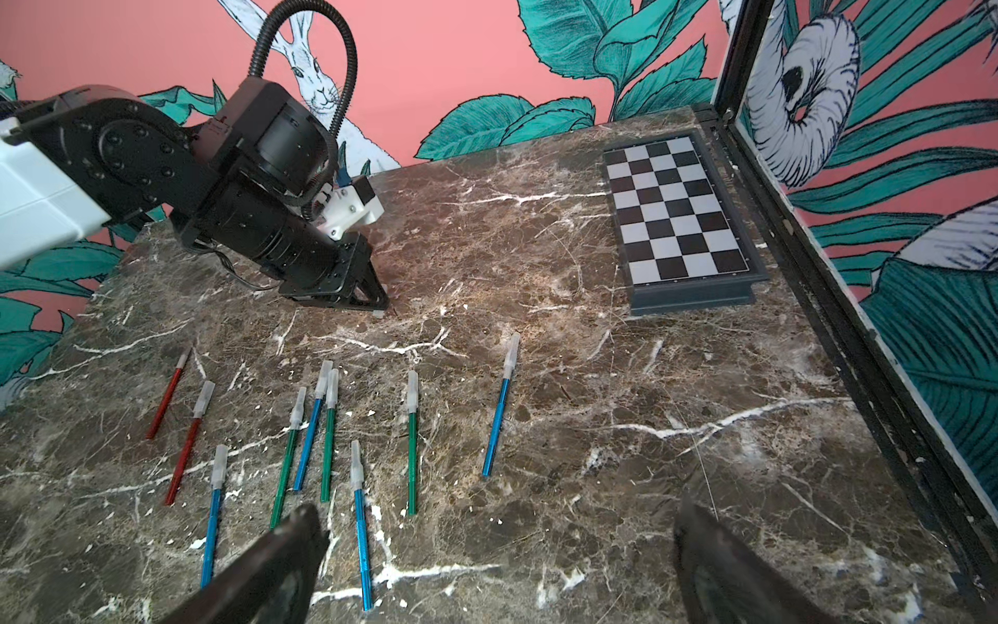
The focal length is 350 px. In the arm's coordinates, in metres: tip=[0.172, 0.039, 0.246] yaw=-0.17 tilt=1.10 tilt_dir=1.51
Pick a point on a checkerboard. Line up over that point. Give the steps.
Checkerboard: at (674, 216)
Going straight down, the gripper lands at: (557, 567)
Offset right in the image ≈ 0.170 m
Offset up in the image ≈ 0.316 m
Image right, in the arm's axes = (cos(yaw), sin(yaw)) = (cos(-0.17), sin(-0.17)) = (0.986, -0.169)
Image up, in the arm's axes = (-sin(yaw), cos(yaw)) = (0.169, 0.986)
Move = offset right · image right + offset up · image up = 0.170 · (0.986, -0.169) + 0.316 · (0.169, 0.986) = (0.221, 0.283) m
Target = tip + move = (0.172, 0.039) + (0.221, 0.283) = (0.393, 0.322) m
Length of the move = √(0.221² + 0.283²) = 0.359 m
Lined up before moving (within 0.02 m)? 0.359 ≥ 0.02, so no
